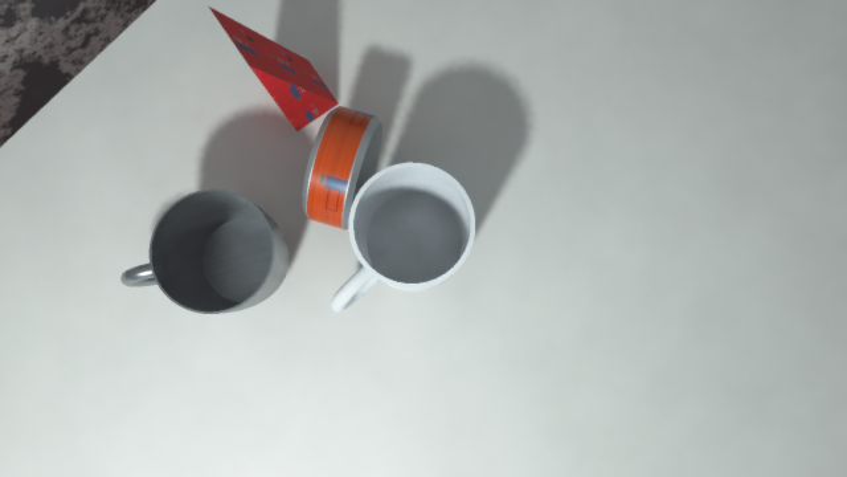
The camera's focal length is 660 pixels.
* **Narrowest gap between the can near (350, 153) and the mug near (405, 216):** 0.4 cm
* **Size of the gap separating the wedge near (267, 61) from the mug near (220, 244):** 6.8 cm
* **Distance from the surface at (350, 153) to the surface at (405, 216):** 9.3 cm
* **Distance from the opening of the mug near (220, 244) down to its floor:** 8.1 cm
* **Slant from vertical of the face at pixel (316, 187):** 57°
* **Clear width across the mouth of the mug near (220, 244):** 7.9 cm
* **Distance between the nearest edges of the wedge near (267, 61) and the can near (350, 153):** 1.9 cm
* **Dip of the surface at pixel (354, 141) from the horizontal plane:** 18°
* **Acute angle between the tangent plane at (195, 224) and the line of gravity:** 6°
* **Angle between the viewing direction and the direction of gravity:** 6°
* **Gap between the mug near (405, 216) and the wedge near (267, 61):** 8.4 cm
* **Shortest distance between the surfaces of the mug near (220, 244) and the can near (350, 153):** 2.2 cm
